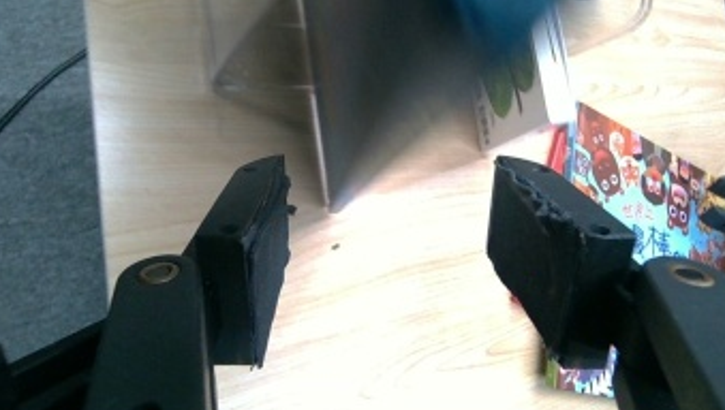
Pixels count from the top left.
is the point at (281, 359) further away than 0.6 metres from cam
a: Yes
b: No
Answer:
b: No
is the point at (386, 317) further away than 0.8 metres from cam
a: Yes
b: No
Answer:
b: No
is the point at (52, 406) further away than 0.04 metres from cam
a: No
b: Yes
Answer:
b: Yes
is the point at (270, 146) further away than 0.2 metres from cam
a: Yes
b: No
Answer:
a: Yes
is the point at (405, 229) further away than 0.17 metres from cam
a: Yes
b: No
Answer:
a: Yes
